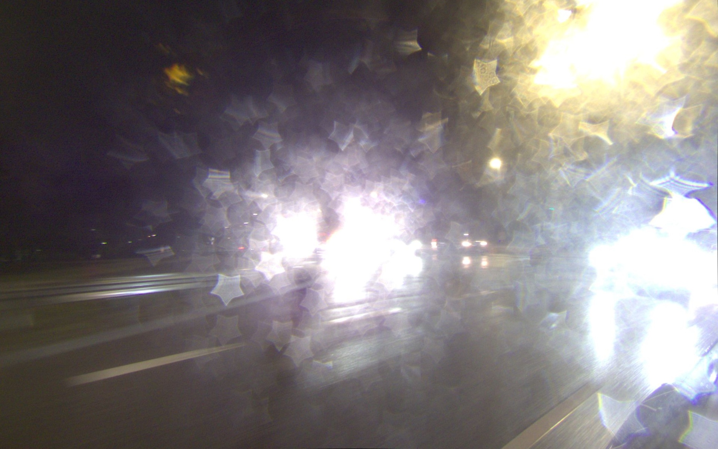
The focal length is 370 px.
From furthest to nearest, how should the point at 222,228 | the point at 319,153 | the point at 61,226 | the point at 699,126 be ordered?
the point at 222,228, the point at 61,226, the point at 699,126, the point at 319,153

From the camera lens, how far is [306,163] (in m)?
16.6

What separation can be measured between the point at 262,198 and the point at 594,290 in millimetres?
51976

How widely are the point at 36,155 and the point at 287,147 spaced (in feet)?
240

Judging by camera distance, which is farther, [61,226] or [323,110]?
[61,226]

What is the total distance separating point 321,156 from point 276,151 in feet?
6.60

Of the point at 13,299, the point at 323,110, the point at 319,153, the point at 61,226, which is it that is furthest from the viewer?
the point at 61,226

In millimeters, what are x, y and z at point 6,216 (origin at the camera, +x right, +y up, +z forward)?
(-40196, 422, 42986)

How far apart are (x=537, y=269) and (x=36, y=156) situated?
83.0 m

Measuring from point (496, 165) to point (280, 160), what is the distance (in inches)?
1337

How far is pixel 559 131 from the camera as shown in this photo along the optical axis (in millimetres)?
57024

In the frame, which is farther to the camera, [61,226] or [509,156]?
[61,226]

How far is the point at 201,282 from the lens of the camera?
281 inches

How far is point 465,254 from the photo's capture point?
68.9 ft

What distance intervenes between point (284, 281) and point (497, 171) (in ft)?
130

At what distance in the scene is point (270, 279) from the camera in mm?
8830

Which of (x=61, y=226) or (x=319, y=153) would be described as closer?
(x=319, y=153)

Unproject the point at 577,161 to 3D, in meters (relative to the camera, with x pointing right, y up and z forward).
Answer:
(24.38, 6.21, 40.56)

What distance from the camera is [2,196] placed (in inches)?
1741

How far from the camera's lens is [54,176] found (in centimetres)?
5096

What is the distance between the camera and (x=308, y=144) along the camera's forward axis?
16.7m

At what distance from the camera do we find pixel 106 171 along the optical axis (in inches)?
2522

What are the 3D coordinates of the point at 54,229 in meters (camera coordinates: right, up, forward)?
(-39.87, -1.16, 49.35)
